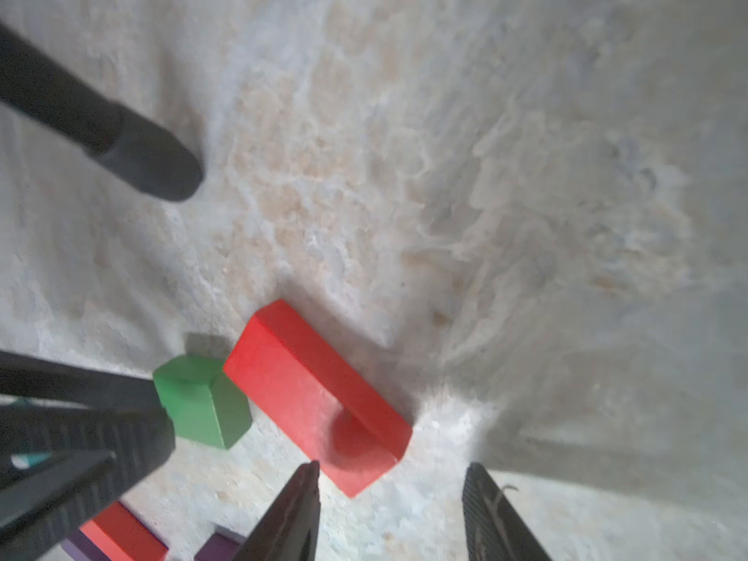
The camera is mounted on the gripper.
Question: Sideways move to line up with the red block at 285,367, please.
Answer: Left 3.3cm

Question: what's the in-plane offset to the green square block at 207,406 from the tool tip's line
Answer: Left 6.9cm / up 0.0cm

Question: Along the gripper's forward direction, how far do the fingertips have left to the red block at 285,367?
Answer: 1.5cm

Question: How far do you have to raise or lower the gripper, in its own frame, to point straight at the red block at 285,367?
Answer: Up 2.5cm

